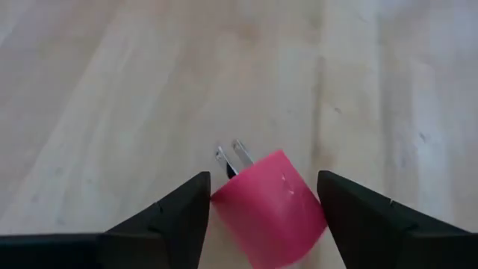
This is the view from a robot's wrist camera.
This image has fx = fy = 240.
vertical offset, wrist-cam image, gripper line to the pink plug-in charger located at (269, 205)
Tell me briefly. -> 2mm down.
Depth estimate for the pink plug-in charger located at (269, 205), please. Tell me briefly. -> Somewhere near 94mm.
